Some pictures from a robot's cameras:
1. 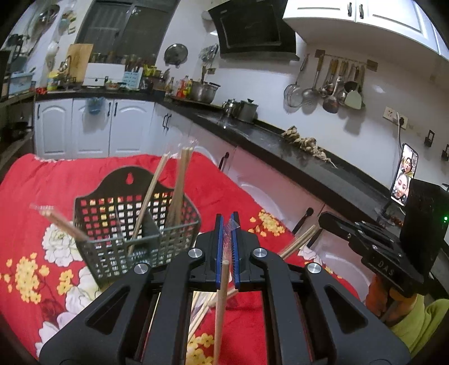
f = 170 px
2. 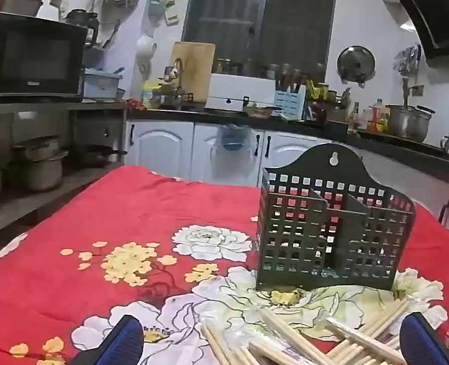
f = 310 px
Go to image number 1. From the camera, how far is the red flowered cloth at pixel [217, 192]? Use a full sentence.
Looking through the camera, the red flowered cloth at pixel [217, 192] is about 52 centimeters away.

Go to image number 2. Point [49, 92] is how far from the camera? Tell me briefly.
The z-distance from the camera to point [49, 92] is 94 centimeters.

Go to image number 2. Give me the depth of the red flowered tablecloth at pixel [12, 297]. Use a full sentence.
Relative to the camera, the red flowered tablecloth at pixel [12, 297] sits at a depth of 25 centimeters.

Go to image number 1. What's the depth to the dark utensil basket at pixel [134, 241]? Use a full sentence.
The picture puts the dark utensil basket at pixel [134, 241] at a depth of 19 centimeters.

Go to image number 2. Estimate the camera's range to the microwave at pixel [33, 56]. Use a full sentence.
Seen from the camera, the microwave at pixel [33, 56] lies at a depth of 83 centimeters.

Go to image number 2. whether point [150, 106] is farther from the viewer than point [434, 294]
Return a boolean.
true

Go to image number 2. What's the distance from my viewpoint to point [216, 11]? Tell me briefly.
Point [216, 11] lies at roughly 239 centimeters from the camera.

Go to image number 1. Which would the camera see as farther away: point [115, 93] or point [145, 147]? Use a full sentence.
Out of point [115, 93] and point [145, 147], the one further from the camera is point [145, 147].

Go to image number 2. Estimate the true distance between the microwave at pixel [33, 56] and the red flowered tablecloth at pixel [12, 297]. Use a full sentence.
The 3D distance between the microwave at pixel [33, 56] and the red flowered tablecloth at pixel [12, 297] comes to 89 centimeters.

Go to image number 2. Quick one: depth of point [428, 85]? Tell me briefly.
Point [428, 85] is at a depth of 166 centimeters.

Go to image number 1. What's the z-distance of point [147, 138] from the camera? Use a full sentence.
Judging by eye, point [147, 138] is 161 centimeters from the camera.

